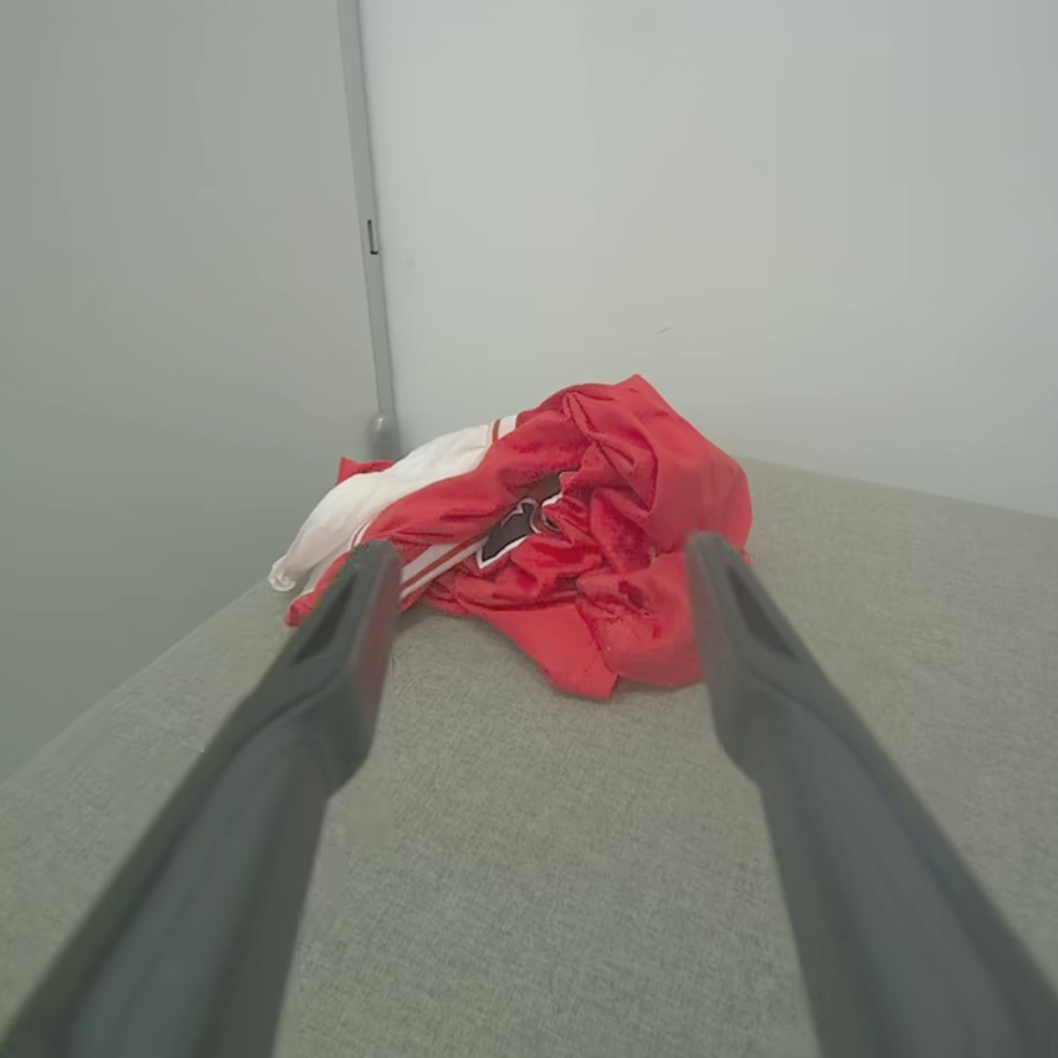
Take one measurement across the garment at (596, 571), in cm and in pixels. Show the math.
Physical span ~ 14.8 cm
Opposite edges: (498, 431), (675, 684)
Span in pixels = sqrt((675 - 498)**2 + (684 - 431)**2) = 309 px
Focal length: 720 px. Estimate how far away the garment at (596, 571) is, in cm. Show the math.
Depth = focal length * physical span / span in pixels = 720 * 14.8 / 309 = 34.5 cm
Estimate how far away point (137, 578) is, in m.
0.66
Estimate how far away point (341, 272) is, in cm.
78.3
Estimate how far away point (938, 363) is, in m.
0.63
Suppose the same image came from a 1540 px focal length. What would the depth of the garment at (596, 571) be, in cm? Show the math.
Depth = focal length * physical span / span in pixels = 1540 * 14.8 / 309 = 73.8 cm
